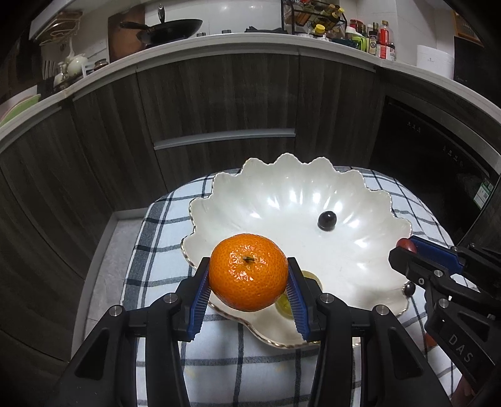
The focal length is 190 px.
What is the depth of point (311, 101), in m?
0.63
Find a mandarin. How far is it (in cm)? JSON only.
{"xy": [248, 271], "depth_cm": 8.9}
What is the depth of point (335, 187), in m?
0.29
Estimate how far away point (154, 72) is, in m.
0.49
